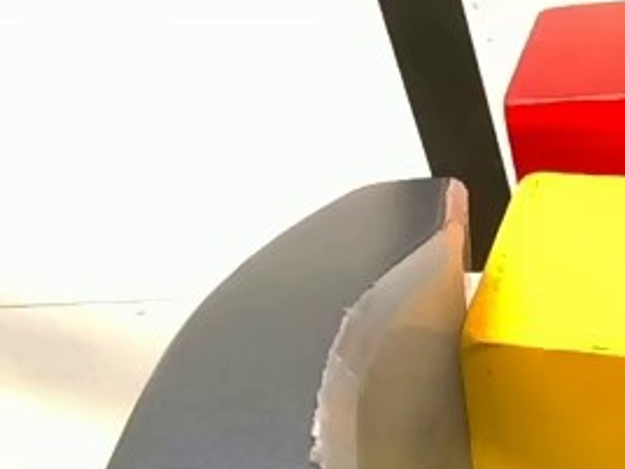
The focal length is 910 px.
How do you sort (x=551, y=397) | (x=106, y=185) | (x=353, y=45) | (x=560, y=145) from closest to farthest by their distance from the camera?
(x=551, y=397) < (x=560, y=145) < (x=353, y=45) < (x=106, y=185)

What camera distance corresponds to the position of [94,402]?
321 mm

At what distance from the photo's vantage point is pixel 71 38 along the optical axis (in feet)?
0.758

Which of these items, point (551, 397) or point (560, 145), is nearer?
point (551, 397)

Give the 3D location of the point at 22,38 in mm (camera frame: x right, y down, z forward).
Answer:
(-69, -47, 237)

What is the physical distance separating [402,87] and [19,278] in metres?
0.147

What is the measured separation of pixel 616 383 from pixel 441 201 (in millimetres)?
30

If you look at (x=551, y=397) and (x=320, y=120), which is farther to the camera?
(x=320, y=120)

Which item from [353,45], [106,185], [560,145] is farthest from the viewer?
[106,185]

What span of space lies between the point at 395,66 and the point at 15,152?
11.5 cm

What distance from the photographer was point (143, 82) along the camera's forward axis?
0.231m

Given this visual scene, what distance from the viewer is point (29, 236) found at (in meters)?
0.281

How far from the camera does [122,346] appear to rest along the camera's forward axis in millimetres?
297

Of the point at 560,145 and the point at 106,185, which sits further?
the point at 106,185

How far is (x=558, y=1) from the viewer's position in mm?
180

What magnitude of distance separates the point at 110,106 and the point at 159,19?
0.101ft

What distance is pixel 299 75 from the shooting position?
213 millimetres

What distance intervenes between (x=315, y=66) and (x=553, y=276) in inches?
4.32

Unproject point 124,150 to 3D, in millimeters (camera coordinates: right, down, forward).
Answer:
(-47, -21, 247)

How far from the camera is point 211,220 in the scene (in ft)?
0.824

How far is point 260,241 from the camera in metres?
0.250

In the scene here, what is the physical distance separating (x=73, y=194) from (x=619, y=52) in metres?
0.162

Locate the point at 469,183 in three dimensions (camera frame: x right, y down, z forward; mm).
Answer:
(37, -12, 214)
